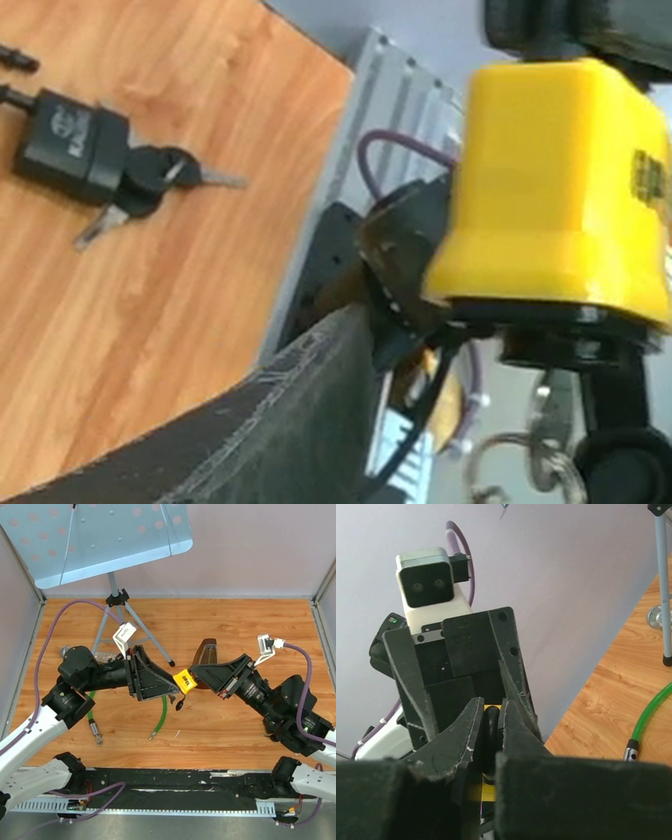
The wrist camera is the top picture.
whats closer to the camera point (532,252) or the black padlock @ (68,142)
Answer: point (532,252)
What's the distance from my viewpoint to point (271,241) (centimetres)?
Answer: 64.4
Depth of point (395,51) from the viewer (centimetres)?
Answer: 84.6
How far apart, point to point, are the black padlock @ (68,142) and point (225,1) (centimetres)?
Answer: 22.6
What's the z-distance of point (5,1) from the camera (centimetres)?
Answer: 61.8
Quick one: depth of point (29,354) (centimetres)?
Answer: 51.3
